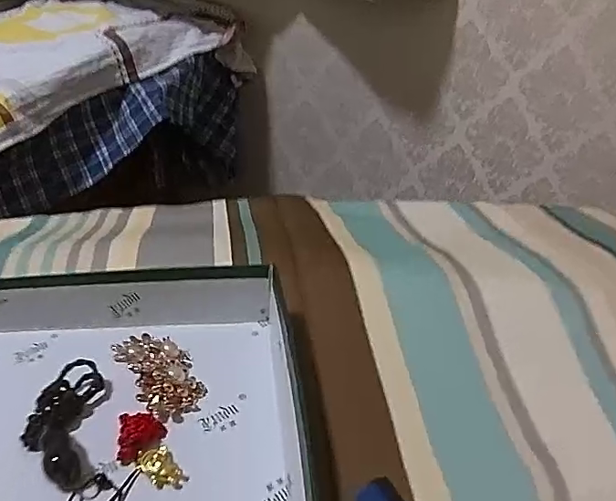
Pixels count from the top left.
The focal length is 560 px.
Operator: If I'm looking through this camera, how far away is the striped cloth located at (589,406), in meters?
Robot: 0.26 m from the camera.
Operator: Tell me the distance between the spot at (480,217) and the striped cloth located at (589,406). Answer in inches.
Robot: 9 in or so.
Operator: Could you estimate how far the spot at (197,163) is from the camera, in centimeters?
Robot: I'd say 106 cm.
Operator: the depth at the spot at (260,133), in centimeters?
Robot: Around 102 cm.
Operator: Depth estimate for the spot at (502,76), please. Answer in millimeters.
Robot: About 715 mm.
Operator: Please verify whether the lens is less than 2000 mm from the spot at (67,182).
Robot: Yes.
